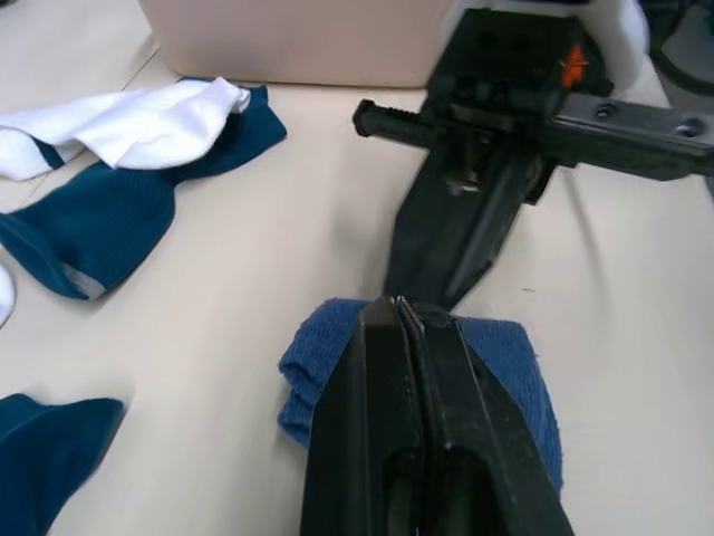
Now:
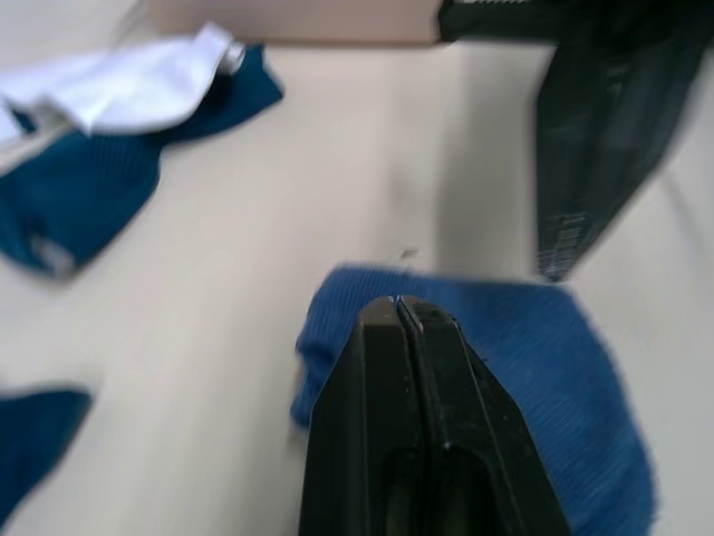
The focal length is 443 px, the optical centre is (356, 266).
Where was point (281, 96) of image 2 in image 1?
[284, 136]
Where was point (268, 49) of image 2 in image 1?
[269, 90]
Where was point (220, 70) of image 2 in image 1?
[231, 114]
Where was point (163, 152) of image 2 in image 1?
[178, 187]
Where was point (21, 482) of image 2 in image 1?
[69, 480]
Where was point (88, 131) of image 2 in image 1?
[115, 167]
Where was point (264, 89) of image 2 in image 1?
[269, 130]
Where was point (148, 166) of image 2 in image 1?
[166, 201]
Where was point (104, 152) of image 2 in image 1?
[126, 188]
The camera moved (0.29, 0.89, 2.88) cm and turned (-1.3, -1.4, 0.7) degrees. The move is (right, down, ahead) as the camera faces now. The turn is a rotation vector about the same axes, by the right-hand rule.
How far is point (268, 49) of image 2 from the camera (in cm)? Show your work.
Same point in image 1: (269, 90)
Lens distortion: small
Corrected for the turn = (269, 90) rotated by (1.3, 1.4, -0.7) degrees = (277, 80)
Shift in y = 80 - 49 = 31 px
Pixels from centre = 80 - 266 = -186 px
Depth = (focal length × move down - pixels from centre × move ahead) / shift = (443 × 0.89 - (-186) × 2.88) / 31 = (394.27 - (-535.68)) / 31 = 929.95 / 31 = 30.0 cm
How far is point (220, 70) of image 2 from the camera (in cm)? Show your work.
Same point in image 1: (231, 114)
Lens distortion: small
Corrected for the turn = (231, 114) rotated by (1.3, 1.4, -0.7) degrees = (240, 105)
Shift in y = 105 - 70 = 35 px
Pixels from centre = 105 - 266 = -161 px
Depth = (focal length × move down - pixels from centre × move ahead) / shift = (443 × 0.89 - (-161) × 2.88) / 35 = (394.27 - (-463.68)) / 35 = 857.95 / 35 = 24.5 cm
